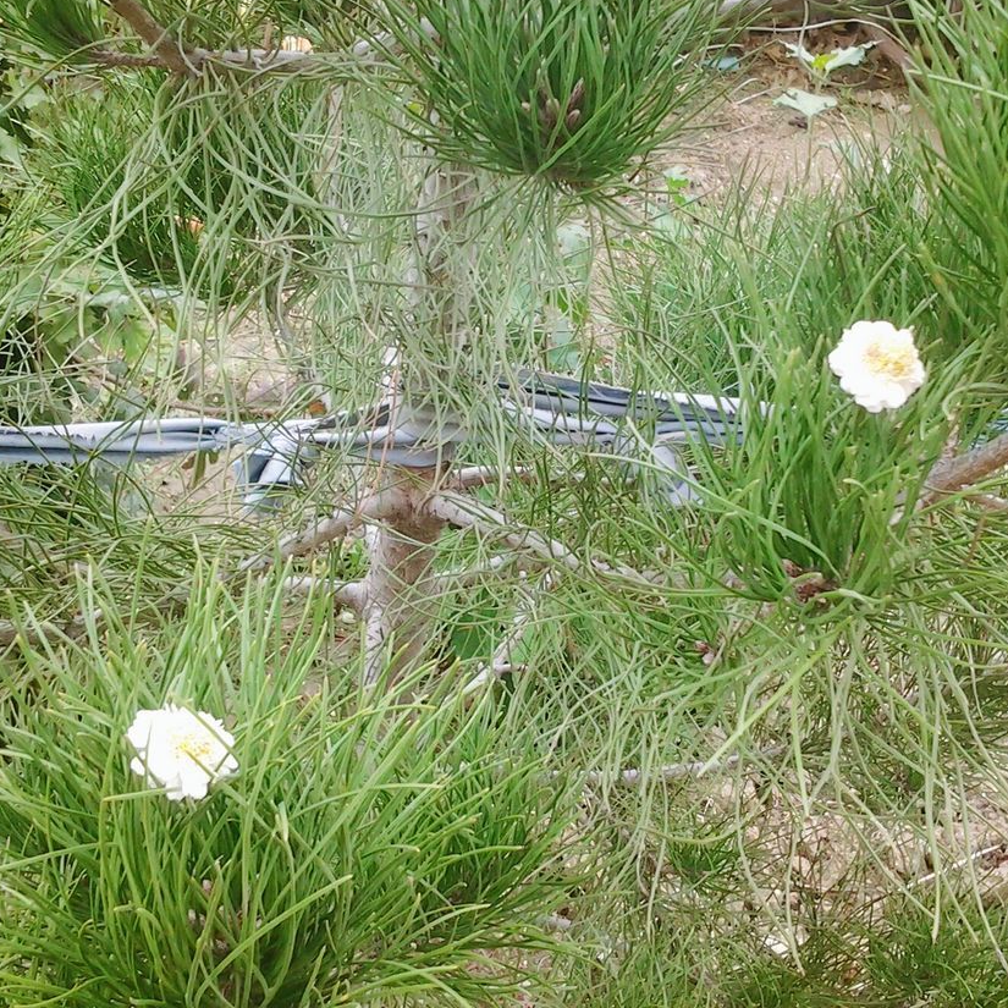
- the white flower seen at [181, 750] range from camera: 26 inches
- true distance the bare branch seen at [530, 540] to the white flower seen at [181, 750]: 15 inches
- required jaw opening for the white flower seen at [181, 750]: 2 inches
